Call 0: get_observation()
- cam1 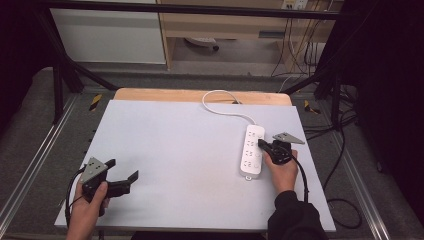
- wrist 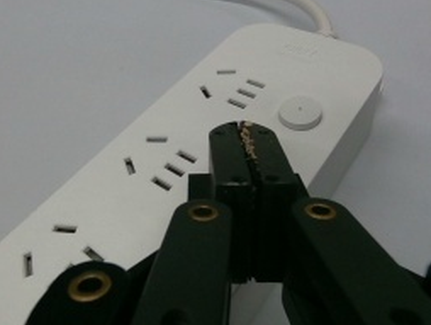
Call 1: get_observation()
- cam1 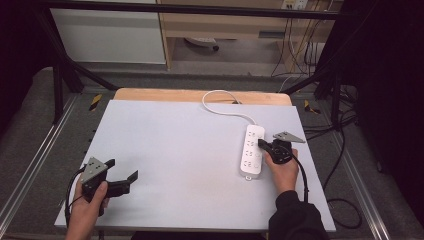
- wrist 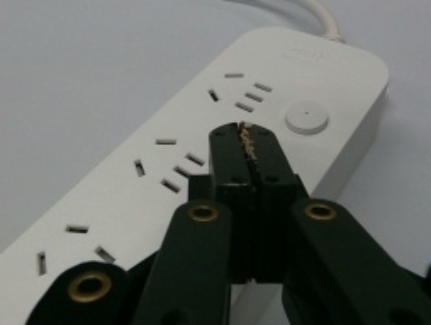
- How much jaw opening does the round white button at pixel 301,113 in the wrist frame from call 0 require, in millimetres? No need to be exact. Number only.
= 14
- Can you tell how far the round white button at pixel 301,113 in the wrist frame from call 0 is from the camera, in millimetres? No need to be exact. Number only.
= 126
